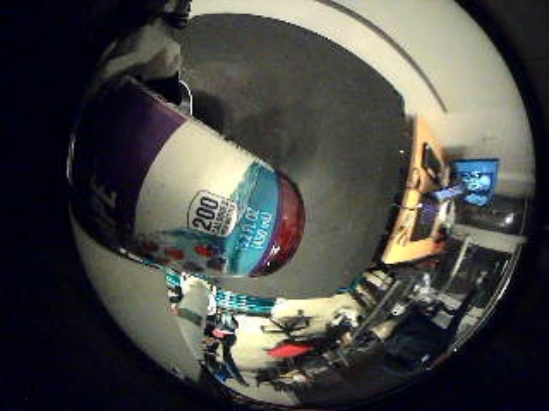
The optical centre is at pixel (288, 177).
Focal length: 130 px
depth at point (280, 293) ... 28.6 cm
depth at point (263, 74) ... 28.4 cm
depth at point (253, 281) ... 26.8 cm
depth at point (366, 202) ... 35.4 cm
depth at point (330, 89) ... 33.2 cm
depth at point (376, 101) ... 37.9 cm
